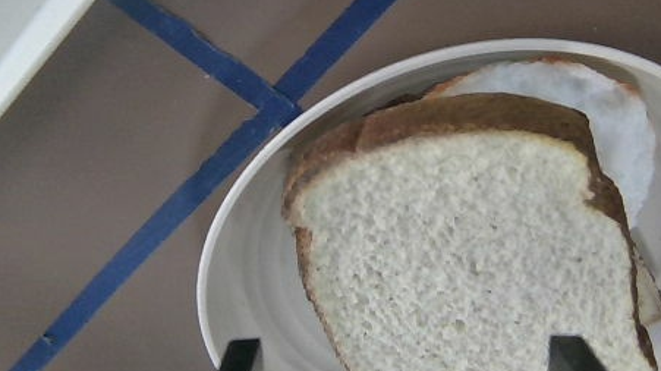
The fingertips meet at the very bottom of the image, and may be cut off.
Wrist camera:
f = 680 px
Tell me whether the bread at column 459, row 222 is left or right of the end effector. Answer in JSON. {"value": "right"}
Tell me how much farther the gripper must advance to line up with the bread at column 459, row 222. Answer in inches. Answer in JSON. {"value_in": 1.6}
